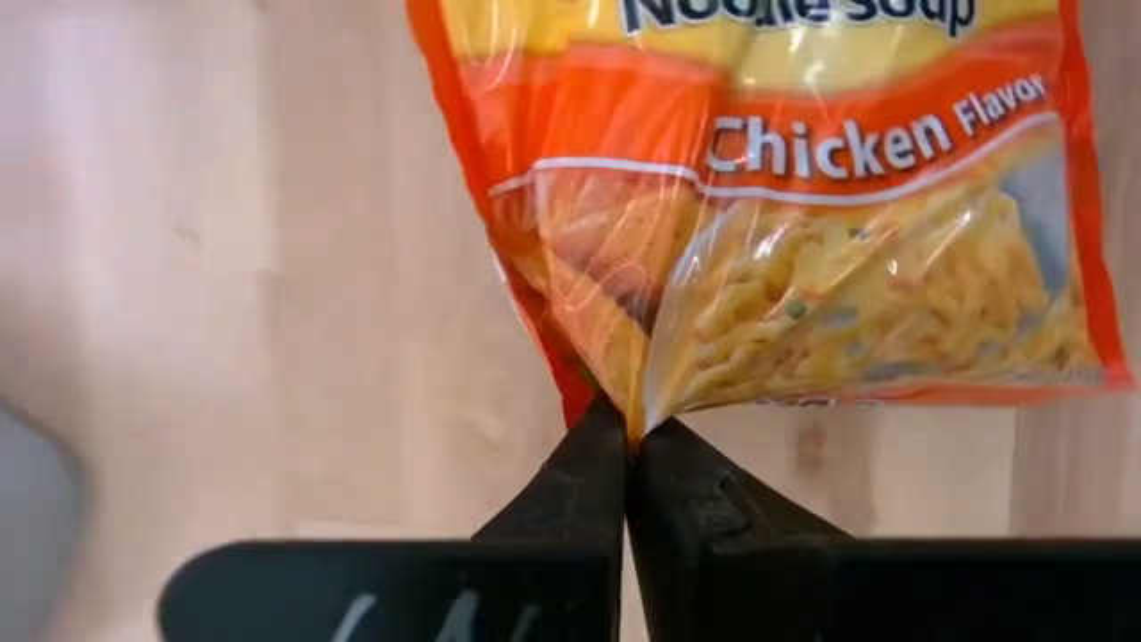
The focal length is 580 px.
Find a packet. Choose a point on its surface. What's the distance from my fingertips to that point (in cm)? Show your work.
Where the fingertips would meet: at (628, 427), depth ≈ 11.0 cm
Packet: at (781, 177), depth ≈ 9.4 cm
Ahead = object depth − fingertip depth = 9.4 − 11.0 = -1.6 cm
Right of the fingertips ≈ 2.4 cm
Down from the fingertips ≈ -4.4 cm
Total distance = √(ahead² + right² + down²) = √((-1.6)² + 2.4² + (-4.4)²) = 5.3 cm
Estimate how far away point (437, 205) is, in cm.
18.8
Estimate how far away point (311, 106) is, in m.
0.20
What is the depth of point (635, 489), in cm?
8.4
